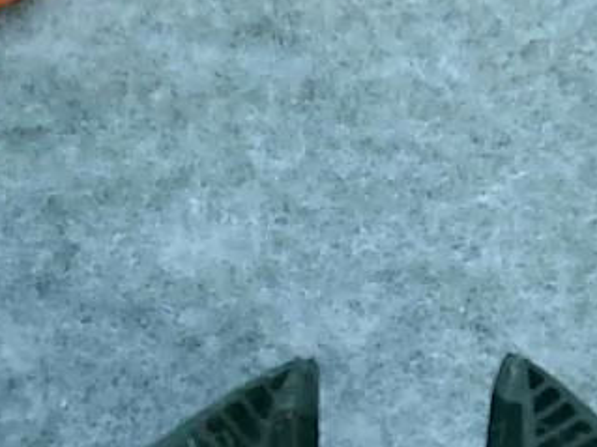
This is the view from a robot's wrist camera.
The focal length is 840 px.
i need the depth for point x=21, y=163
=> Depth: 16.5 cm.
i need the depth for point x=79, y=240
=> Depth: 16.0 cm.
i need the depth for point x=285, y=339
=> Depth: 15.0 cm.
